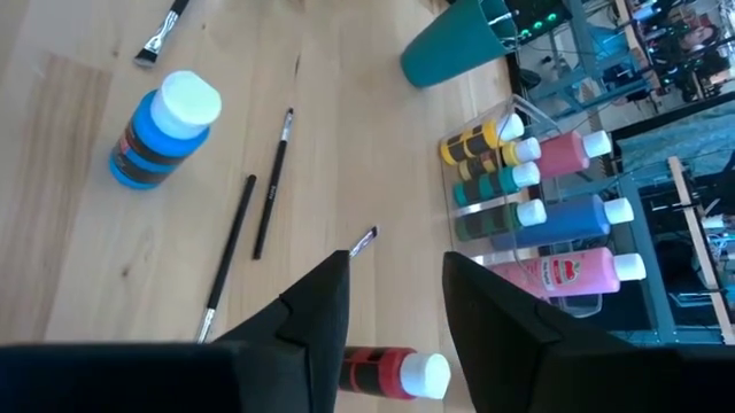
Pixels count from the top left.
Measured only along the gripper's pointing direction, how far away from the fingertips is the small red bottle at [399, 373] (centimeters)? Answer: 9.4
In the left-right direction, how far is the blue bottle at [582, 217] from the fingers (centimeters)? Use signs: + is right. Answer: 24.3
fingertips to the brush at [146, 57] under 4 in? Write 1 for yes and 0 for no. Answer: 0
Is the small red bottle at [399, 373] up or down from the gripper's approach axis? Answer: down
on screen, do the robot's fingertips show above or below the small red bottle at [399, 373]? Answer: above
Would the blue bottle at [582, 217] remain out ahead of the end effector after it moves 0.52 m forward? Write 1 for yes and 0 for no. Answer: 0
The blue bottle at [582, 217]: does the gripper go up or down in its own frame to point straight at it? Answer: down
